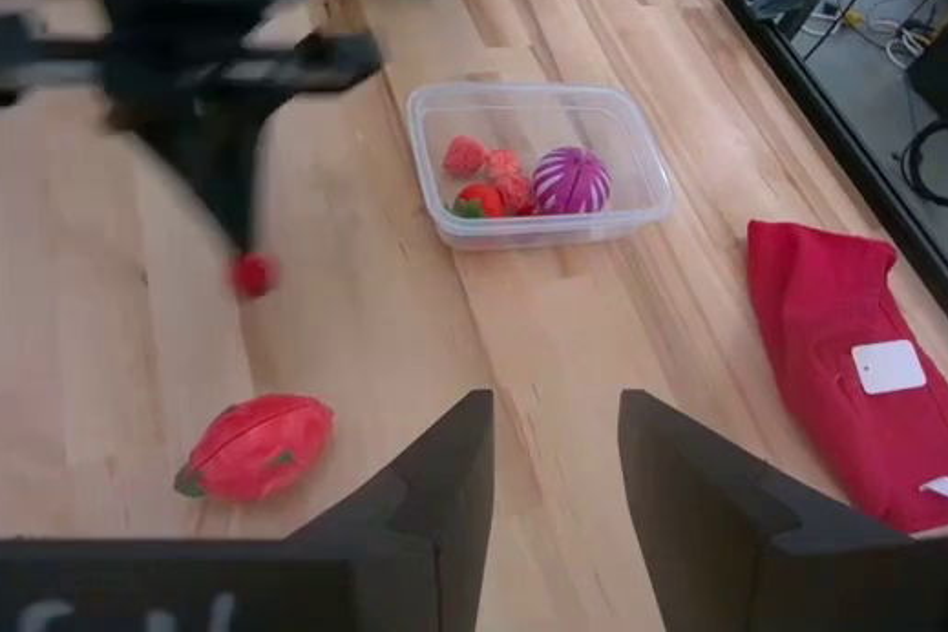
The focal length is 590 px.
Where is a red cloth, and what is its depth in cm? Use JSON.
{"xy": [897, 439], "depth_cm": 40.2}
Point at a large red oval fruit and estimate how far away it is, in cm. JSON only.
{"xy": [267, 437], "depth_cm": 28.1}
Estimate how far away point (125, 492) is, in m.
0.297
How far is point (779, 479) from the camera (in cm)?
7.2
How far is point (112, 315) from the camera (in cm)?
33.6
